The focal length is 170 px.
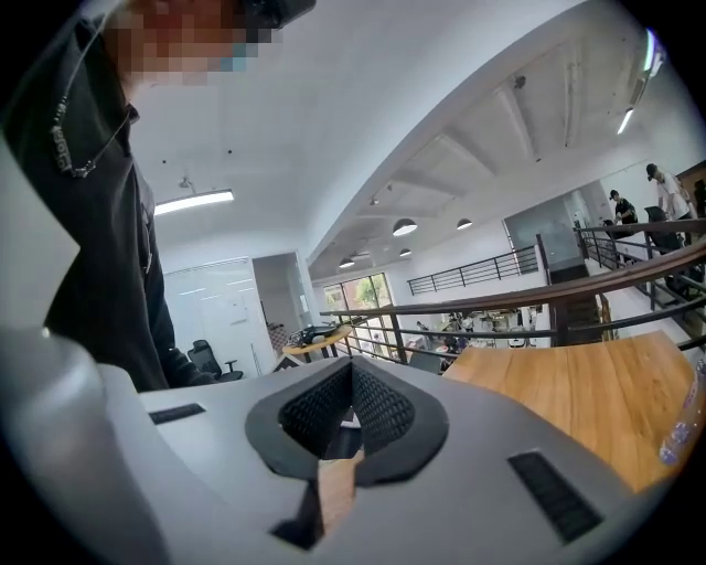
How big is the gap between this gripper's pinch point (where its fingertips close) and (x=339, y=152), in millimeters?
2166

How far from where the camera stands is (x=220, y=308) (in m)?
2.420

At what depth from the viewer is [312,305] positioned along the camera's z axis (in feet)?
10.509

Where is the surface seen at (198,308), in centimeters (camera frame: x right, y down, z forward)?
(-264.5, 51.6, 223.2)

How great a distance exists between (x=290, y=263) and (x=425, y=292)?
6487 mm

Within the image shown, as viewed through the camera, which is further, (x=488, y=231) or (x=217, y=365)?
(x=488, y=231)

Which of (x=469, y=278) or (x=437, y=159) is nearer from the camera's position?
(x=437, y=159)

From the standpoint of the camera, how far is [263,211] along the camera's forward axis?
3.128 metres

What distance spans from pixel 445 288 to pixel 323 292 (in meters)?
5.288

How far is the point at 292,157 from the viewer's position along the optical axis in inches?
93.32

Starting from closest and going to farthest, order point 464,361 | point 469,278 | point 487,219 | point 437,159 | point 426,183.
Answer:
point 464,361 → point 437,159 → point 426,183 → point 487,219 → point 469,278

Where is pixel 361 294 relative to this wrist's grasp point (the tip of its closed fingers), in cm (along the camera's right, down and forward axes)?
(39.0, 68.0, 759.9)

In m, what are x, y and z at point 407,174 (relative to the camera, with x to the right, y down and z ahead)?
(1.396, -2.646, 3.776)

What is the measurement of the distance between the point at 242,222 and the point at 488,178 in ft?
23.819

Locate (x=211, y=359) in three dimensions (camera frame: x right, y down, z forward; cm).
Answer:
(-227.3, 129.9, 205.4)

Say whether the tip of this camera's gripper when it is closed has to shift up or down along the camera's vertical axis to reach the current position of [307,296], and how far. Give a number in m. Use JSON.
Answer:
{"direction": "down", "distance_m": 0.299}

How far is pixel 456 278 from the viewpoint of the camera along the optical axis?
20.806ft

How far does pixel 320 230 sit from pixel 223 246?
193.7 cm

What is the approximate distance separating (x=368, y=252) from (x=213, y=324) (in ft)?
18.056

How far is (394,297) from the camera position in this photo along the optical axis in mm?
7917

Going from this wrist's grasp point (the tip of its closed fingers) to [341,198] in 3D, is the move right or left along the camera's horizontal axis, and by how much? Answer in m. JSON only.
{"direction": "left", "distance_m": 0.125}

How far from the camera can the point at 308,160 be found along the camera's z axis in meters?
2.438

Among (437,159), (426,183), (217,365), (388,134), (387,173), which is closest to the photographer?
(388,134)

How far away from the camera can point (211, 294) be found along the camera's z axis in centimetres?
239.9

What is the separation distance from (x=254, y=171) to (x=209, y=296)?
2286 mm

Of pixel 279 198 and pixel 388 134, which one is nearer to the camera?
pixel 388 134

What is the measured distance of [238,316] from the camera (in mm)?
2547
